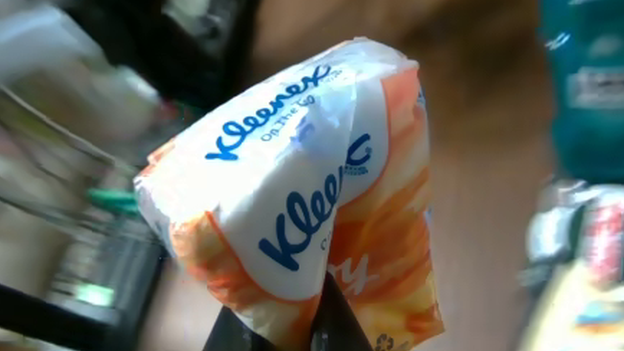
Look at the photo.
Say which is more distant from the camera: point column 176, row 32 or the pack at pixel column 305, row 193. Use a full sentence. Between point column 176, row 32 and the pack at pixel column 305, row 193, the greater distance from the camera belongs to point column 176, row 32.
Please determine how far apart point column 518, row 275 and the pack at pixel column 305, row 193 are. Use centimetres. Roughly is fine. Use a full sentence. In the real scene, point column 518, row 275 and the pack at pixel column 305, row 193 are separated by 23 centimetres, point to point.
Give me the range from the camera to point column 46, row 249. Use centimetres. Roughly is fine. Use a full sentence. The distance between the lens and point column 46, row 249 is 42 centimetres.
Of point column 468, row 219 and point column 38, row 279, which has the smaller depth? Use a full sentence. Of point column 468, row 219 and point column 38, row 279, the shallower in depth is point column 468, row 219.
